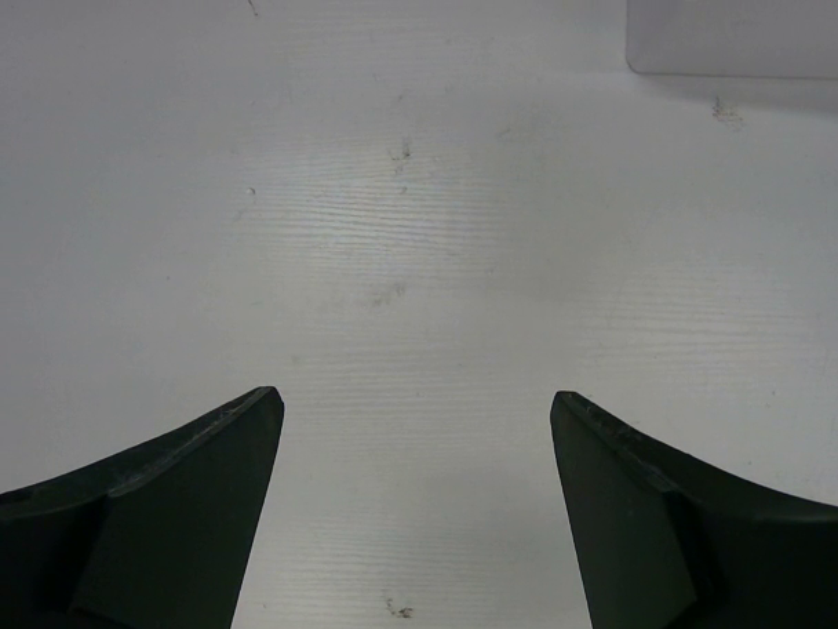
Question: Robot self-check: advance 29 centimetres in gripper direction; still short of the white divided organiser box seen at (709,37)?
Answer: No

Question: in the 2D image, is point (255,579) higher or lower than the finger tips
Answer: Lower

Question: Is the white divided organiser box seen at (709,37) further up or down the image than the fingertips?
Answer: Up

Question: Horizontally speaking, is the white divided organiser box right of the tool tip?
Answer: Yes

